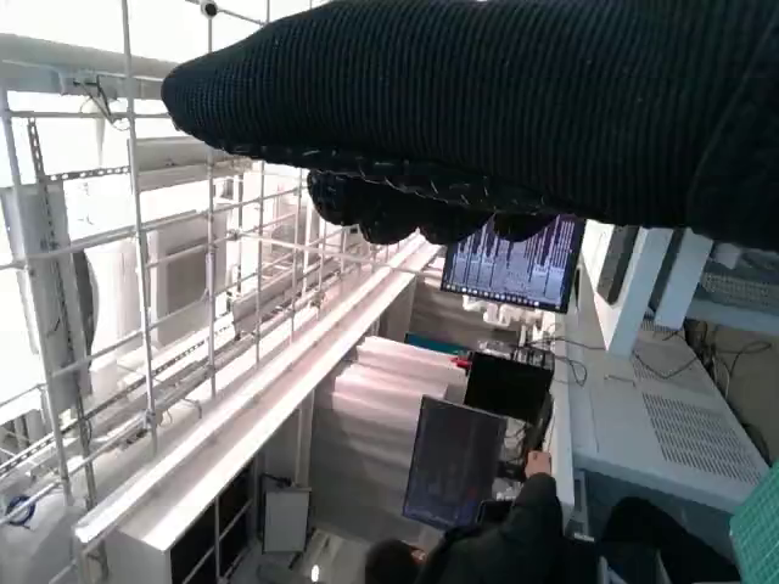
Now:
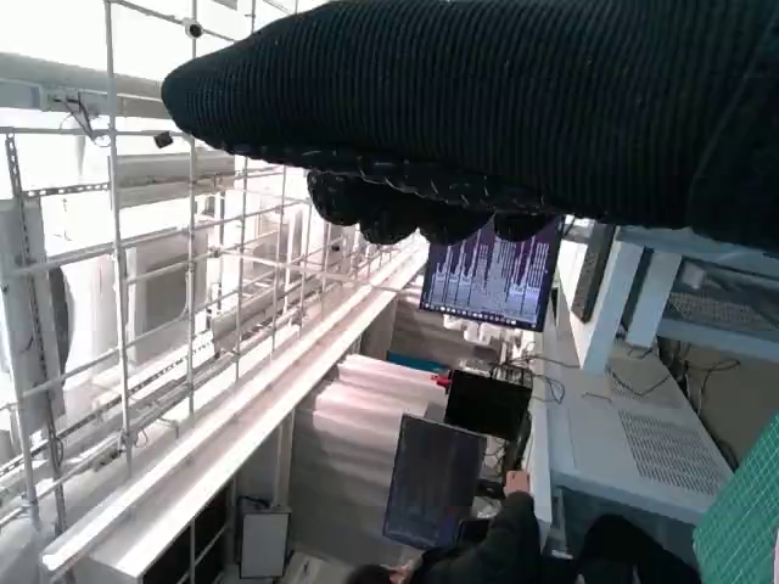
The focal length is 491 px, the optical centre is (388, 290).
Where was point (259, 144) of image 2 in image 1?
on the gripper
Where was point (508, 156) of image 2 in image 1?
on the gripper
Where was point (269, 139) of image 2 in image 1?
on the gripper
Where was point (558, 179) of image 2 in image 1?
on the gripper
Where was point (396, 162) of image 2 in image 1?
on the gripper
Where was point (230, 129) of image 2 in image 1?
on the gripper
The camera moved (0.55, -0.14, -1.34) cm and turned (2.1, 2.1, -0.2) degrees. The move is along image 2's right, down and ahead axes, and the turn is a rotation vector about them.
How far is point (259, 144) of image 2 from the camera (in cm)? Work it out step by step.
Same point in image 1: it moves with the camera, so can't triangulate
Depth by eye ≈ 7.5 cm
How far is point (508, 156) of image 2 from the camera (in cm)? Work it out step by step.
Same point in image 1: it moves with the camera, so can't triangulate
Depth by eye ≈ 6.2 cm
